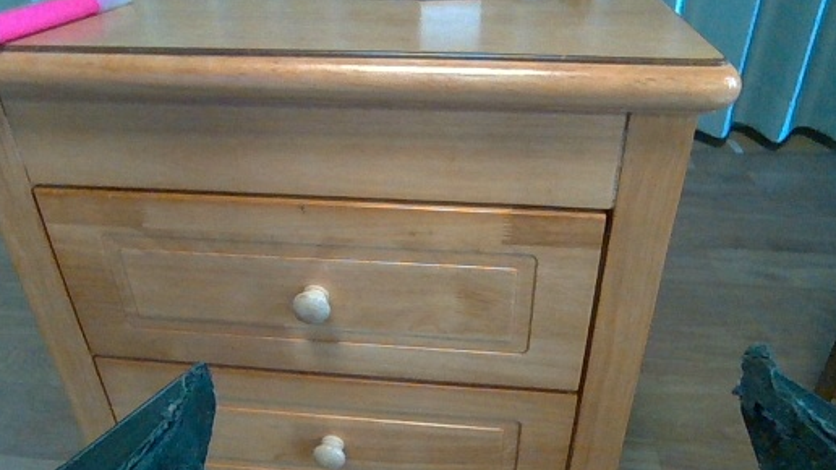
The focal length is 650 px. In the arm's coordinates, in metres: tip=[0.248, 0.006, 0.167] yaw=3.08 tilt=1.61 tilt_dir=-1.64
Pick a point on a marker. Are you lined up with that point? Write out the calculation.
Marker: pixel (0, 28)
Going straight down, the gripper lands: below the image
Offset right in the image ≈ -0.251 m
Offset up in the image ≈ 0.309 m
Image right, in the arm's axes = (cos(yaw), sin(yaw)) = (cos(3.08), sin(3.08)) = (-0.998, 0.062)
Image up, in the arm's axes = (-sin(yaw), cos(yaw)) = (-0.062, -0.998)
Move = offset right × image right + offset up × image up = -0.251 × (-0.998, 0.062) + 0.309 × (-0.062, -0.998) = (0.231, -0.324) m
New position = tip + move = (0.248, 0.006) + (0.231, -0.324) = (0.479, -0.318) m
Distance to move = √(0.231² + (-0.324)²) = 0.398 m
Lined up (within 0.02 m)? 0.398 ≥ 0.02, so no
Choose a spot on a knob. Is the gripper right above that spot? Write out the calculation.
Knob: pixel (310, 303)
Going straight down, the gripper lands: below the image
Offset right in the image ≈ -0.082 m
Offset up in the image ≈ 0.279 m
Image right, in the arm's axes = (cos(yaw), sin(yaw)) = (cos(3.08), sin(3.08)) = (-0.998, 0.062)
Image up, in the arm's axes = (-sin(yaw), cos(yaw)) = (-0.062, -0.998)
Move = offset right × image right + offset up × image up = -0.082 × (-0.998, 0.062) + 0.279 × (-0.062, -0.998) = (0.065, -0.284) m
New position = tip + move = (0.248, 0.006) + (0.065, -0.284) = (0.313, -0.278) m
Distance to move = √(0.065² + (-0.284)²) = 0.291 m
Lined up (within 0.02 m)? 0.291 ≥ 0.02, so no
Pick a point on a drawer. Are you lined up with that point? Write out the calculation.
Drawer: pixel (443, 446)
Going straight down, the gripper lands: below the image
Offset right in the image ≈ 0.006 m
Offset up in the image ≈ 0.295 m
Image right, in the arm's axes = (cos(yaw), sin(yaw)) = (cos(3.08), sin(3.08)) = (-0.998, 0.062)
Image up, in the arm's axes = (-sin(yaw), cos(yaw)) = (-0.062, -0.998)
Move = offset right × image right + offset up × image up = 0.006 × (-0.998, 0.062) + 0.295 × (-0.062, -0.998) = (-0.024, -0.294) m
New position = tip + move = (0.248, 0.006) + (-0.024, -0.294) = (0.224, -0.288) m
Distance to move = √((-0.024)² + (-0.294)²) = 0.295 m
Lined up (within 0.02 m)? 0.295 ≥ 0.02, so no
